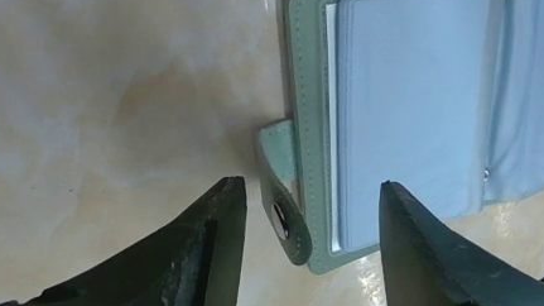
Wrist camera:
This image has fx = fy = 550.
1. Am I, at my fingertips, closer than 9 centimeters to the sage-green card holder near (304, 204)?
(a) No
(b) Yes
b
